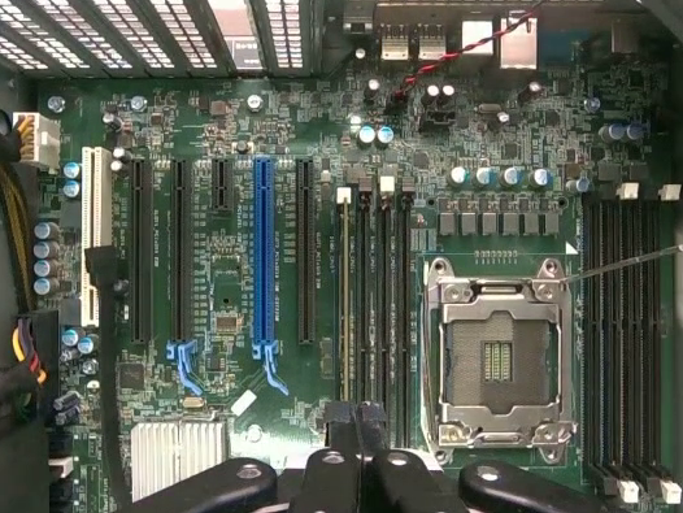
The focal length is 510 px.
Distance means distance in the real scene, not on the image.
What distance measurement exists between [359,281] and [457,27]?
0.129m

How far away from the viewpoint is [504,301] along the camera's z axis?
25.8cm

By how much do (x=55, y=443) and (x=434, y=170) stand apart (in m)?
0.233

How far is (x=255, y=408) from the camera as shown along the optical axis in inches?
10.13

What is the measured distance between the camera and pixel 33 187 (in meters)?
0.244

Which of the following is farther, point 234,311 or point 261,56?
point 234,311

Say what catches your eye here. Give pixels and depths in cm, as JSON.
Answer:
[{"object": "ram", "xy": [344, 299], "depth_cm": 25.7}, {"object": "empty processor socket", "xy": [501, 360], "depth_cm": 26.1}]

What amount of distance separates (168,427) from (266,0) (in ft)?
0.649

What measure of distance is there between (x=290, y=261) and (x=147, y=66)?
0.117 meters

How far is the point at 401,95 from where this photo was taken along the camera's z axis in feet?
0.789

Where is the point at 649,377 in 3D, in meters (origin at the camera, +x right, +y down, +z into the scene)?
(0.155, 0.061, 0.263)

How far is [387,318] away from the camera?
0.258 metres

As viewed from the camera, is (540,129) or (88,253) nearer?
(88,253)

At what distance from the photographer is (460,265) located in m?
0.262

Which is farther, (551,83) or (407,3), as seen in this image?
(551,83)

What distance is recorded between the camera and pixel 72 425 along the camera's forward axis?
253 mm

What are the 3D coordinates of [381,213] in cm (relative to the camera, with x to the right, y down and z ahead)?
(2.0, -2.1, 25.7)

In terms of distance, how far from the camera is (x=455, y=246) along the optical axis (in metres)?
0.261
